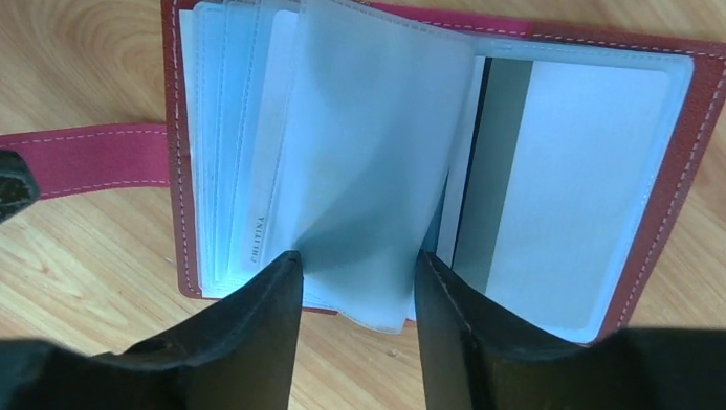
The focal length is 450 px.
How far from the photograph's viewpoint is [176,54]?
0.13m

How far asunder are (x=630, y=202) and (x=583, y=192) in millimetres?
15

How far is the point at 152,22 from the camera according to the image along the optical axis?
130 mm

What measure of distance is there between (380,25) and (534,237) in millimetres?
79

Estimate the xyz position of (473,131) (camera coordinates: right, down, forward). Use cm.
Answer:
(3.1, -2.1, 12.8)

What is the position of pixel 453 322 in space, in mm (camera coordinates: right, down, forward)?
(17, 23, 86)

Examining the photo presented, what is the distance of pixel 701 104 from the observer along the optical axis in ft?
0.43

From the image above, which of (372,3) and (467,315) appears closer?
(467,315)

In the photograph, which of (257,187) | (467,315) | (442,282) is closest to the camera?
(467,315)

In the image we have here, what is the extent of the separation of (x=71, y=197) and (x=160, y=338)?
0.334ft

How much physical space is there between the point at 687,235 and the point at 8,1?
0.22 meters

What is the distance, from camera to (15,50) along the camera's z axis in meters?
0.13

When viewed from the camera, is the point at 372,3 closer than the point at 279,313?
No

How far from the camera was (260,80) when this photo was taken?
125 millimetres

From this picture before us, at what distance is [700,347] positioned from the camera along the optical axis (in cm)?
3.3

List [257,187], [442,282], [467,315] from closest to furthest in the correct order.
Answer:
[467,315] → [442,282] → [257,187]

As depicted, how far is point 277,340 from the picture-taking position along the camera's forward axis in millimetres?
95

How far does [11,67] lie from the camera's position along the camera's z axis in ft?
0.45

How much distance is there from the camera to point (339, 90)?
122 millimetres

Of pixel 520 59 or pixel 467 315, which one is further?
pixel 520 59

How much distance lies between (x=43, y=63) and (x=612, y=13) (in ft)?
0.55

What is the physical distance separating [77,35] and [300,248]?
92mm

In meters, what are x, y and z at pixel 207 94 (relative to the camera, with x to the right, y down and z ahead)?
(-0.044, -0.032, 0.128)
